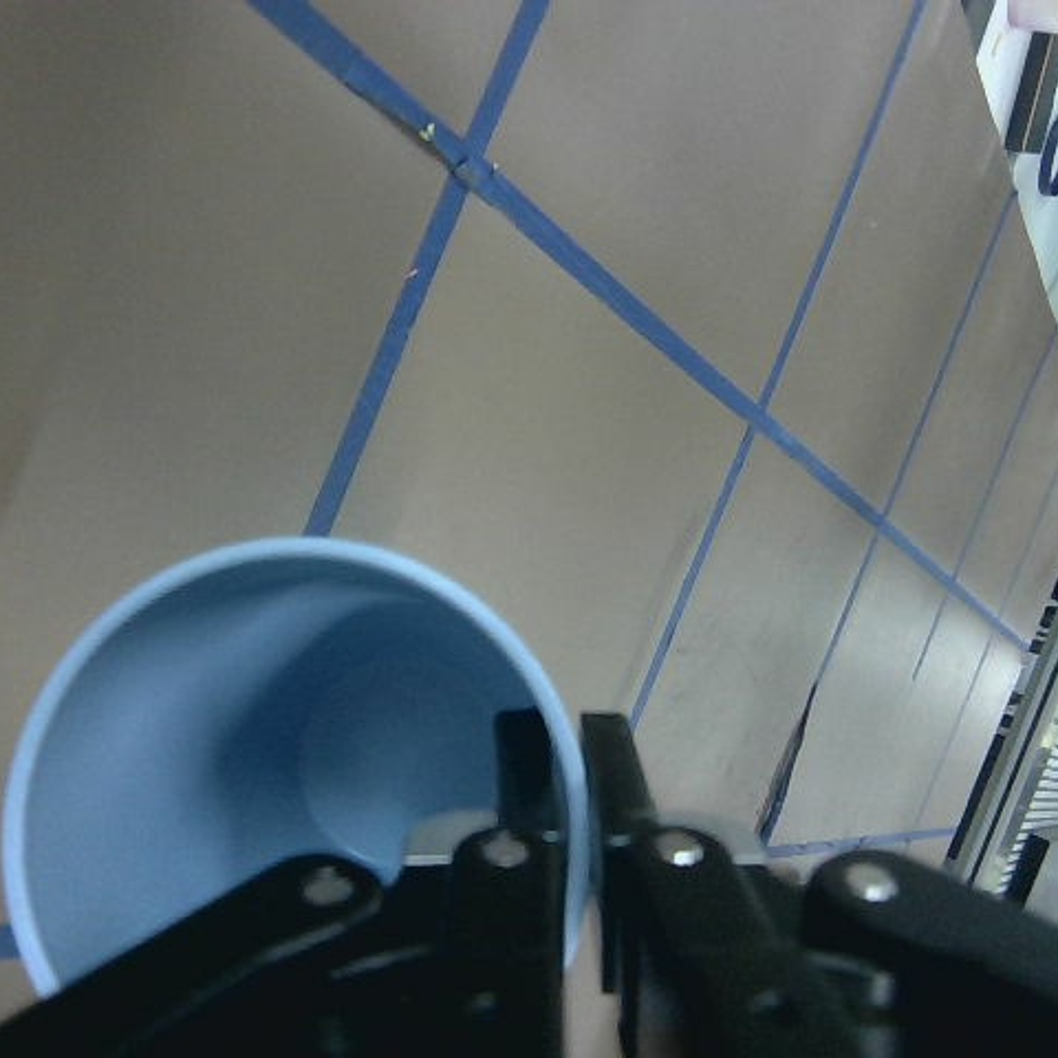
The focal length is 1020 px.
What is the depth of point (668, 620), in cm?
50.1
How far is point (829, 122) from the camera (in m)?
0.484
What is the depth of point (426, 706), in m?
0.228
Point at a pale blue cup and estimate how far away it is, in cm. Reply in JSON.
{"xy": [292, 695], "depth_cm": 21.3}
